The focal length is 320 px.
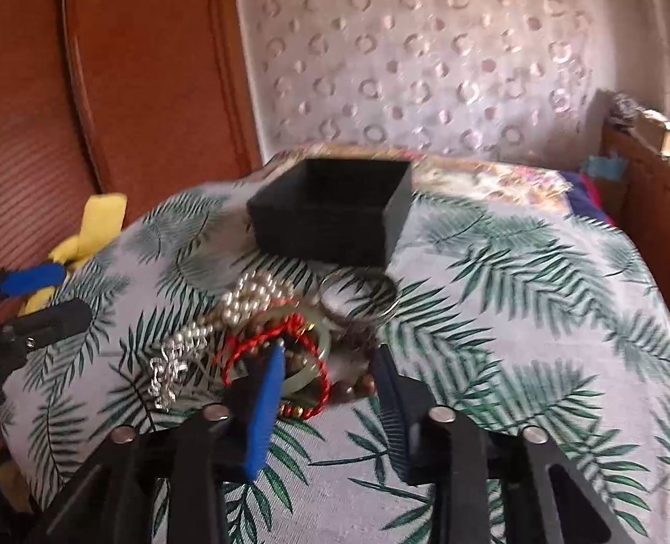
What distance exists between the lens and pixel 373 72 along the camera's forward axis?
1.748m

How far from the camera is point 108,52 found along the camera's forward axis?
0.597 metres

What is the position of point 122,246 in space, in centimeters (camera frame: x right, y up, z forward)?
(-29.6, 3.7, 36.8)

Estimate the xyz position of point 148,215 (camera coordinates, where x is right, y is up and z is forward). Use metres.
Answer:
(-0.299, 0.091, 0.437)

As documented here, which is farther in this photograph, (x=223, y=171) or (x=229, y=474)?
(x=223, y=171)

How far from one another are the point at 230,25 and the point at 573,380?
95.23 inches

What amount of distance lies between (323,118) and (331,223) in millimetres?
2096

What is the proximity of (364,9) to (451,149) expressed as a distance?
3.637 ft

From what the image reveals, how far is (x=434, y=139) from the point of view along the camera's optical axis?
1.896m

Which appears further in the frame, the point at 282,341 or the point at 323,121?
the point at 323,121

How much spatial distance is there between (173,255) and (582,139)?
225.9cm

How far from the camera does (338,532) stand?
0.111 metres

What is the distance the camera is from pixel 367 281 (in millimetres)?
255

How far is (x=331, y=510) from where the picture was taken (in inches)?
4.77

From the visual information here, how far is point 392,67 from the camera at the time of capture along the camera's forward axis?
1692 millimetres

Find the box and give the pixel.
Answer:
(330, 206)

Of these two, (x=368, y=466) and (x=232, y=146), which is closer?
(x=368, y=466)

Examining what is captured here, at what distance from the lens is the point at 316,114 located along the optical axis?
81.19 inches
